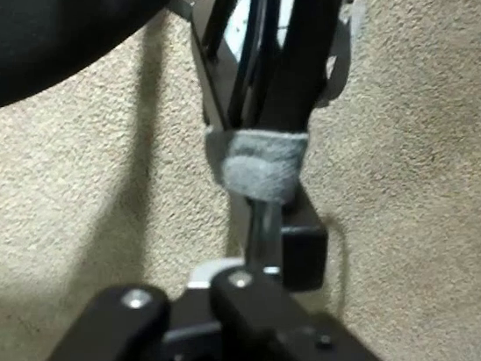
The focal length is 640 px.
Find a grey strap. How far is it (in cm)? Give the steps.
Pixel: (254, 156)
Edge pixels: (253, 198), (257, 130)
Apparent size = √((257 - 253)² + (198 - 130)²) = 68 px
Physical size ≈ 2.5 cm
Depth = focal length · physical size / apparent size = 640 · 2.5 / 68 = 23.5 cm
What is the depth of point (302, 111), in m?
0.219
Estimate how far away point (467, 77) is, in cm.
112.1
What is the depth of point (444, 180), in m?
1.200
